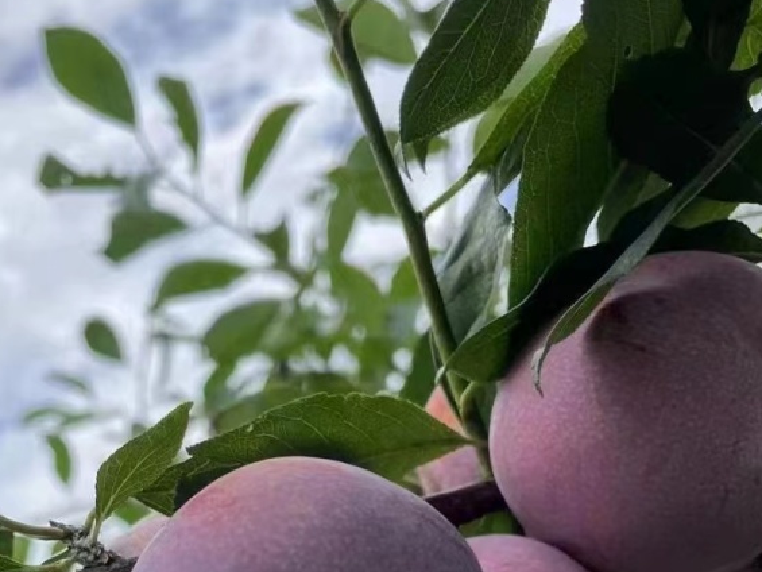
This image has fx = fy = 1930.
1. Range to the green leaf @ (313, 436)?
10.3 in
